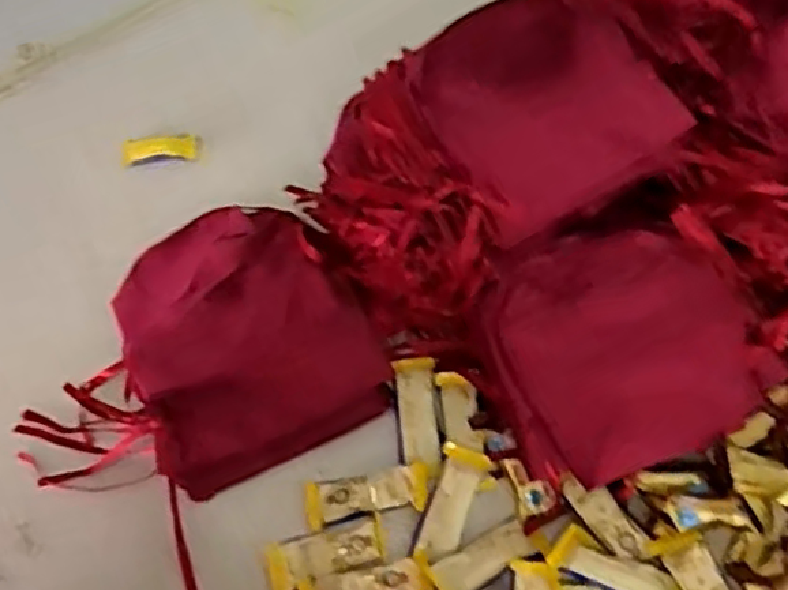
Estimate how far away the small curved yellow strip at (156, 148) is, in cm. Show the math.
Endpoints: (121, 153), (201, 146)
Actual size ≈ 6.8 cm
Apparent size = √((201 − 121)² + (153 − 146)²) = 80 px
Focal length ≈ 840 px
Depth = focal length × actual size ÷ apparent size = 840 × 6.8 ÷ 80 = 71.4 cm
